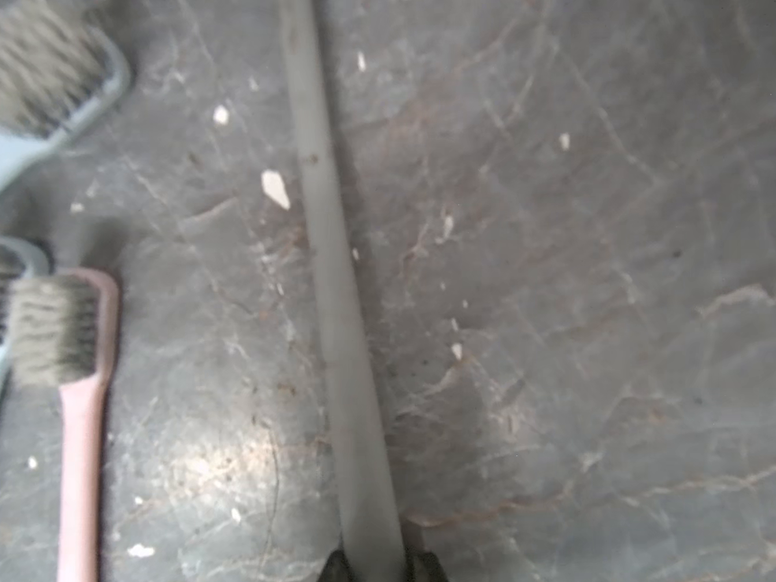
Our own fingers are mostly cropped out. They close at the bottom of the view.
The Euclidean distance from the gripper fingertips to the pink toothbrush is 85 millimetres.
